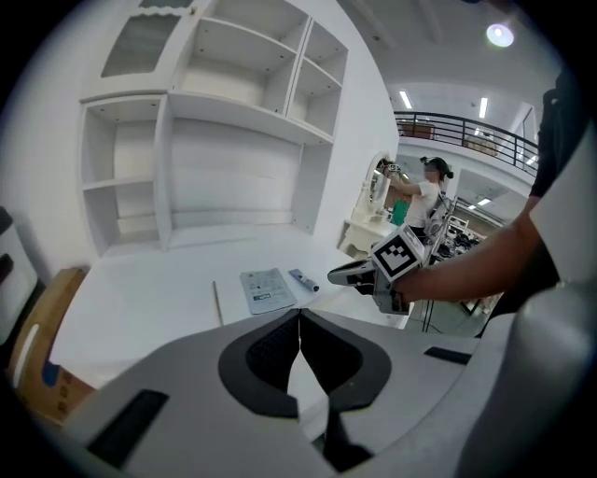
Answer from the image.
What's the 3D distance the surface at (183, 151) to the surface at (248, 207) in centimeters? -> 42.3
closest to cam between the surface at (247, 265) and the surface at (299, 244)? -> surface at (247, 265)
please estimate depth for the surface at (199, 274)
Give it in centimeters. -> 34.8
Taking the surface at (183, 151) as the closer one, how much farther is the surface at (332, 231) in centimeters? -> 91.1
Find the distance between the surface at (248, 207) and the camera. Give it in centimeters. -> 74.8
